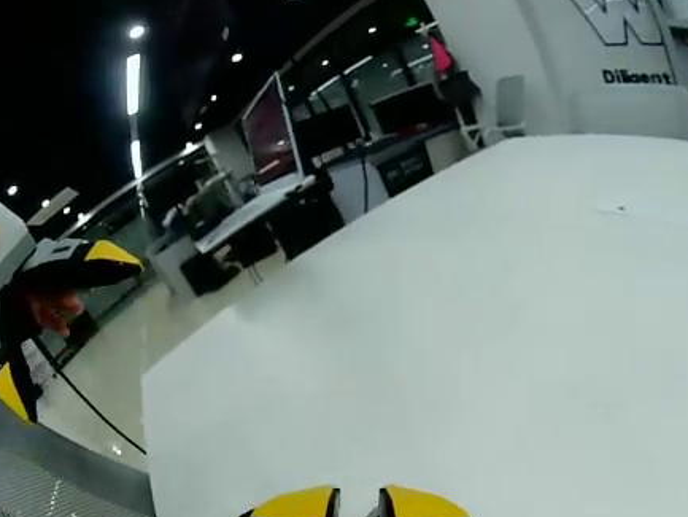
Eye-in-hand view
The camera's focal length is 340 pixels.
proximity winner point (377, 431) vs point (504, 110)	point (377, 431)
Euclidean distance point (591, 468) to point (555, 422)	39mm
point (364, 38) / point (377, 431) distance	4252mm
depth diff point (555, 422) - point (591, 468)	37mm
